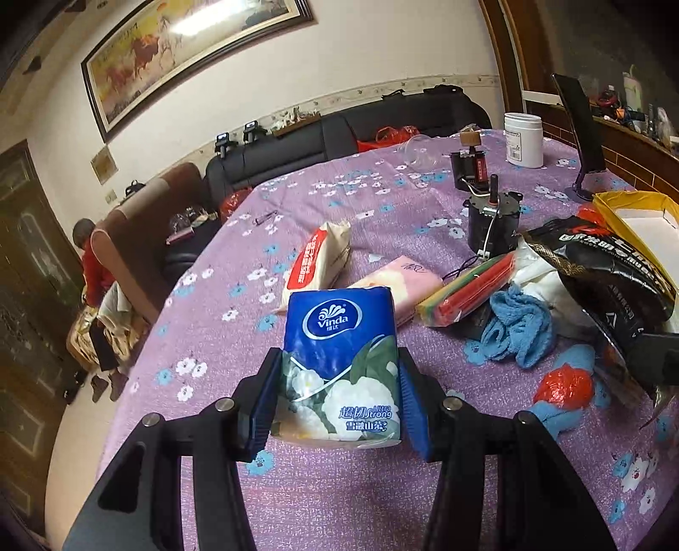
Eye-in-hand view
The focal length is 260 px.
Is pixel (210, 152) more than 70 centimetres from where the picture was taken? Yes
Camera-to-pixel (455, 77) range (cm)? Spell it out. One hundred twenty-two centimetres
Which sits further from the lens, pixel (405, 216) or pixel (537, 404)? Pixel (405, 216)
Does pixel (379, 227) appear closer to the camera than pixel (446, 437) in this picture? No
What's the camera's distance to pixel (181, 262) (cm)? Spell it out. One hundred fifteen centimetres
